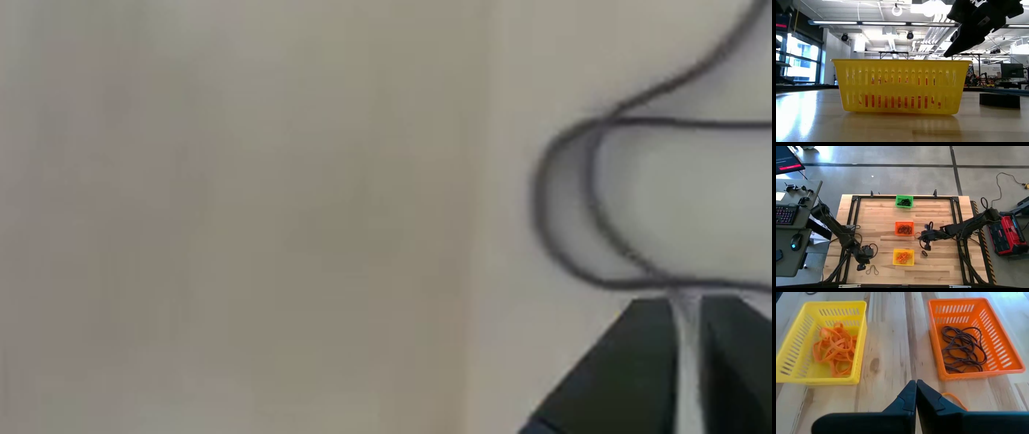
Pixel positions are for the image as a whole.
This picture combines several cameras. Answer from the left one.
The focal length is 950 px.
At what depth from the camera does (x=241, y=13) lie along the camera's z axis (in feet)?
0.517

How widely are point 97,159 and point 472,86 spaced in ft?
0.196

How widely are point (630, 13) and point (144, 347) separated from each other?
100mm

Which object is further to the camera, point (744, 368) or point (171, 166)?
point (171, 166)

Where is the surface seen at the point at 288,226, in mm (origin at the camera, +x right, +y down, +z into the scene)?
(-15, 2, 162)

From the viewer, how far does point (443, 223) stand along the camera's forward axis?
16.8cm

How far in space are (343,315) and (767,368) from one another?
0.312 feet

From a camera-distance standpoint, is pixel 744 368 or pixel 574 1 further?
pixel 574 1

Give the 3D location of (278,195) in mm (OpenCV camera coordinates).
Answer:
(-16, -4, 162)

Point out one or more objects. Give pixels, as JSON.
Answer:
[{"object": "dark band", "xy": [697, 122]}]

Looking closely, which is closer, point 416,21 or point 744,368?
point 744,368

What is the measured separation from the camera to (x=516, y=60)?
0.167 metres

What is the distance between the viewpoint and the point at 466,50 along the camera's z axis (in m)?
0.165

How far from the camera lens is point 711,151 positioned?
0.580ft

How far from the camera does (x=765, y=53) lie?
0.177 m

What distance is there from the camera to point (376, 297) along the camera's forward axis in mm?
166

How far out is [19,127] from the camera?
0.504ft

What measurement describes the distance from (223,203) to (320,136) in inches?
0.72
